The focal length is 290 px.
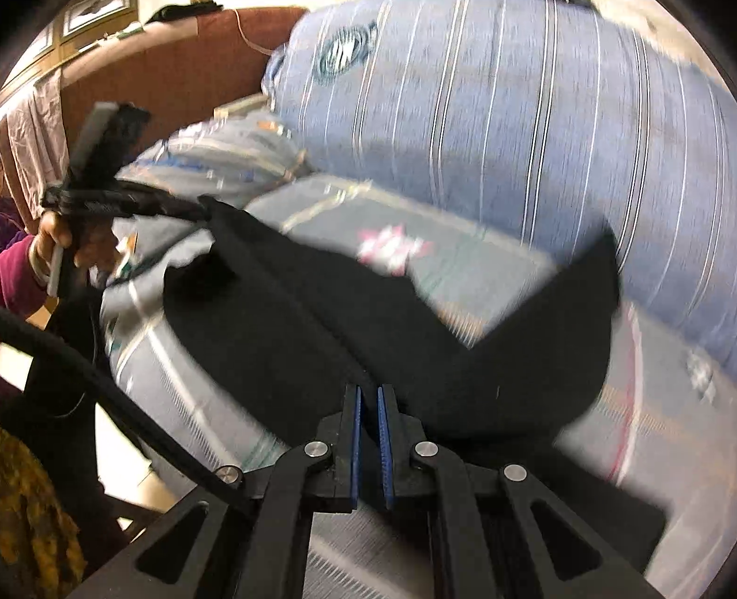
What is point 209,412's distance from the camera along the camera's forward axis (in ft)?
0.624

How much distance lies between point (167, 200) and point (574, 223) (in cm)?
50.9

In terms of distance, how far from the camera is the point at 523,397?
0.477 feet

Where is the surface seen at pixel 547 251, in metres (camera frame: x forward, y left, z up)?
(0.370, -0.269, 0.076)

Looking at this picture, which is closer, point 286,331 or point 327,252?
point 286,331

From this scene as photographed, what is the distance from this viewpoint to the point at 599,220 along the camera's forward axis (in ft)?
0.956

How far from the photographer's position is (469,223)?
0.389 metres

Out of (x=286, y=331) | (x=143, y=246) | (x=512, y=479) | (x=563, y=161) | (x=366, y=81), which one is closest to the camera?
(x=512, y=479)

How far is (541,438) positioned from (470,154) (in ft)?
1.260

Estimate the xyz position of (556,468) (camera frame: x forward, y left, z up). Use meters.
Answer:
(0.118, -0.110, -0.095)

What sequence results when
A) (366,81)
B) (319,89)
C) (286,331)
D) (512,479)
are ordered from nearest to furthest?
(512,479) → (286,331) → (366,81) → (319,89)

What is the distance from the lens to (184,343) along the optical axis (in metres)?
0.236

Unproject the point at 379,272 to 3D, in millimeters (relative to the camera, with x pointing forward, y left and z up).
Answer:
(266, -10, 25)

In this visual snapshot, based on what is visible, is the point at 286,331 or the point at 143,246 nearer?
the point at 286,331

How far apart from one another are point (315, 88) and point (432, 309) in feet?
1.717

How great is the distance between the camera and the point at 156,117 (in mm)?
463

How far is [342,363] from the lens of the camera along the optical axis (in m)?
0.181

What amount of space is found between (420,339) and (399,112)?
394mm

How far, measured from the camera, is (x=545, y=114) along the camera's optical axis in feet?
0.920

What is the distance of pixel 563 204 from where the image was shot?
31.9 cm

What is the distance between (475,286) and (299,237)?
8.56 inches

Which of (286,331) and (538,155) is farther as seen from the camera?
(538,155)

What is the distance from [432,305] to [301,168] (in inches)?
17.95
